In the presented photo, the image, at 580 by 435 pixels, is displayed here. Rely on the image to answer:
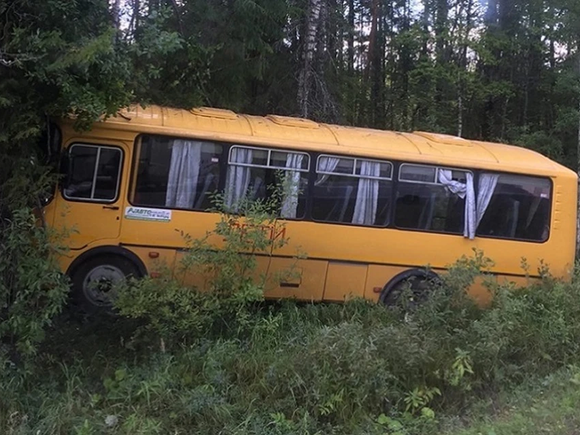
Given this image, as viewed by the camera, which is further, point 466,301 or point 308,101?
point 308,101

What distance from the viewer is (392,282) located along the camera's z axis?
27.3 ft

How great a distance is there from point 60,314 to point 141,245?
1.21m

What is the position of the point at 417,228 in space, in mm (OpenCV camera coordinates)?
(1712, 151, 8487)

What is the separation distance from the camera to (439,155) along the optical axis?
863 cm

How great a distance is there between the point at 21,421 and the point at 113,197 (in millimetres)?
2972

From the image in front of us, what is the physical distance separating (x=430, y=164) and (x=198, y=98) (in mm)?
3320

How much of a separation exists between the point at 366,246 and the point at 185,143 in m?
2.70

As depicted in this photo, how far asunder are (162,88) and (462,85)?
13081 millimetres

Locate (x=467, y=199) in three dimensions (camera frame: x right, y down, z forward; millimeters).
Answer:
(2418, -246, 8596)

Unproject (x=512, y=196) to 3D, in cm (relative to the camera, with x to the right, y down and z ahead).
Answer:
(310, -30, 881)

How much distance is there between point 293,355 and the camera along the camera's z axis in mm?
5942

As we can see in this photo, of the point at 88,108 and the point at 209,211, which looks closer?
the point at 88,108

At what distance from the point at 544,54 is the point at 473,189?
42.5ft

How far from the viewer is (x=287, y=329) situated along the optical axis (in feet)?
23.0

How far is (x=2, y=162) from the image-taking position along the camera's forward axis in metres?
6.23

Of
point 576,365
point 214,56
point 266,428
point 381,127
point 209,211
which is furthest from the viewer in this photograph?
point 381,127

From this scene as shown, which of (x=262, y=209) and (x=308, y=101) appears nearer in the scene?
(x=262, y=209)

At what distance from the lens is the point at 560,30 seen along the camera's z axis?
16.8 m

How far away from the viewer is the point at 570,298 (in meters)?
7.04

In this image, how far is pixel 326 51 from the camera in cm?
1307

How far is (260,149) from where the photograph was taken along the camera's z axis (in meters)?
8.03

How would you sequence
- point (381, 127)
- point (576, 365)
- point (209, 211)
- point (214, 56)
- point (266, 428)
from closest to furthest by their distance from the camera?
point (266, 428) < point (576, 365) < point (209, 211) < point (214, 56) < point (381, 127)
